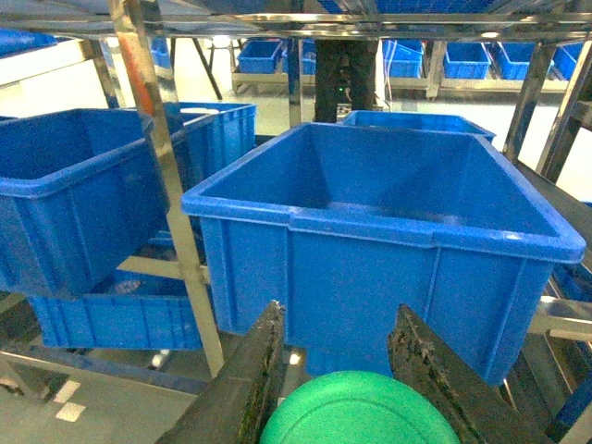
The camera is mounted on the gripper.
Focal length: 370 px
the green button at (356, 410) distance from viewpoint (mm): 68
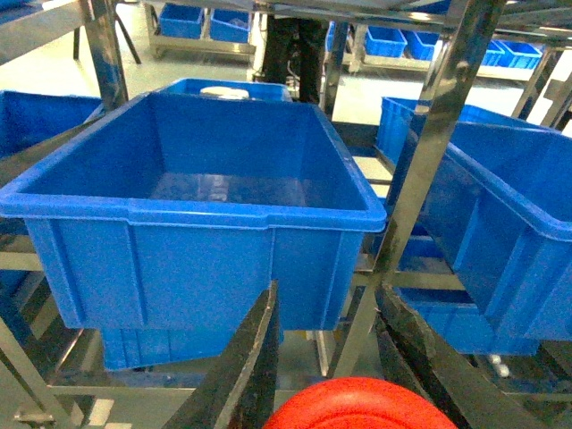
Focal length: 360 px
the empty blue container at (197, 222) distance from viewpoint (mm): 313
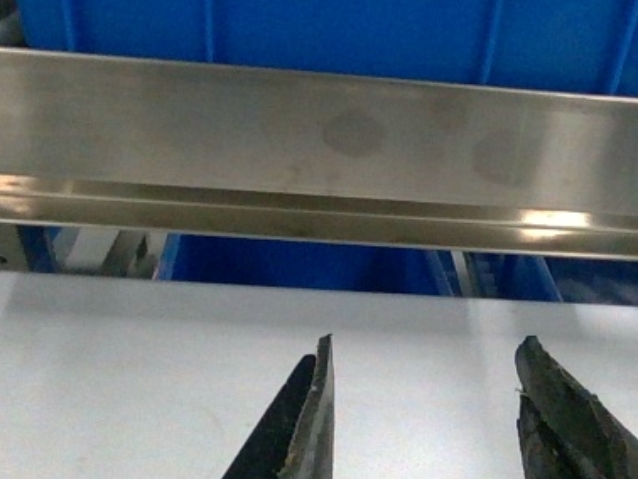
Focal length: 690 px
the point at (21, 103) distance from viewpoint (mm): 337
